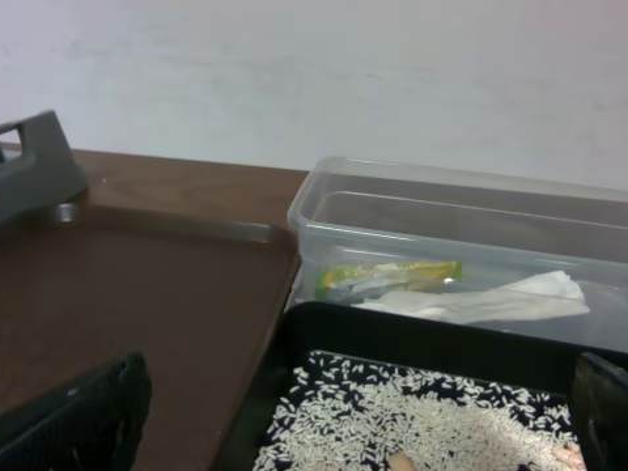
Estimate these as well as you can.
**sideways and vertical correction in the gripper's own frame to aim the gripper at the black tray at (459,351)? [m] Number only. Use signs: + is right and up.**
(0.076, -0.132)

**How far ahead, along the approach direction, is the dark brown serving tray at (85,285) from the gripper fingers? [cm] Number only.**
24.0

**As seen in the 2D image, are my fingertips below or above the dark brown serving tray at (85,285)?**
below

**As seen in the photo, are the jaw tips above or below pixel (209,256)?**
below

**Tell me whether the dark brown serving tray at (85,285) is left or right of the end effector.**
left

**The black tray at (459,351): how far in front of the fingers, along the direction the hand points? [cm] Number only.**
17.1

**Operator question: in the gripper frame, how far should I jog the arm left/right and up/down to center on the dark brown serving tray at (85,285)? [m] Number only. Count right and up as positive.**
(-0.233, -0.122)

